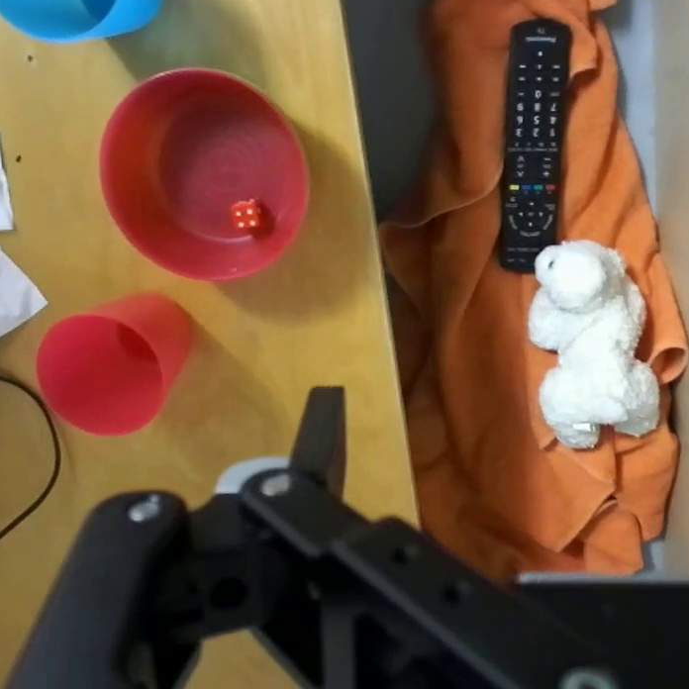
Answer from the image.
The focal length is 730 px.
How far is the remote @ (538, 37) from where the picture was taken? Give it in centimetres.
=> 60.8 centimetres
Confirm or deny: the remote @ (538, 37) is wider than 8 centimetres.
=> No
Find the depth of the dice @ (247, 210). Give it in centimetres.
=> 44.7 centimetres
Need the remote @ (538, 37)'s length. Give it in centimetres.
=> 21.5 centimetres
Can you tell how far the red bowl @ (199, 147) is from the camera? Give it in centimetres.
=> 45.1 centimetres
